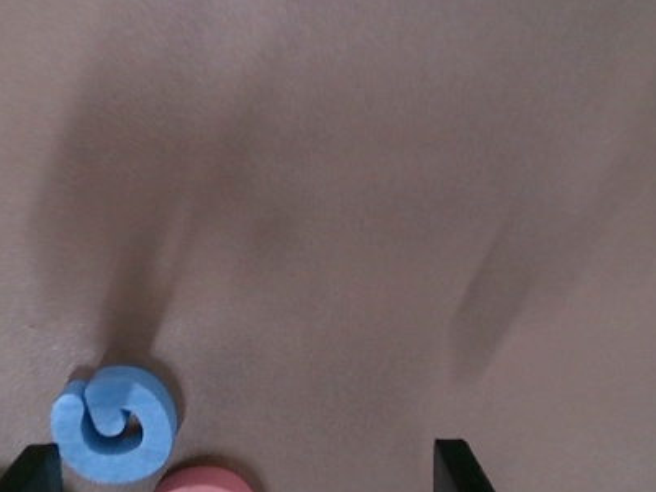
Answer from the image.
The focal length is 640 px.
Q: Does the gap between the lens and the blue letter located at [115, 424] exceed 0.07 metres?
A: Yes
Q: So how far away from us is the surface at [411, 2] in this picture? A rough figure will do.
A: 0.14 metres
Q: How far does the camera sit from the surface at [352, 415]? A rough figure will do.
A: 0.18 metres
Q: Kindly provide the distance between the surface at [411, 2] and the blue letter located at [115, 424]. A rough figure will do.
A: 0.13 metres
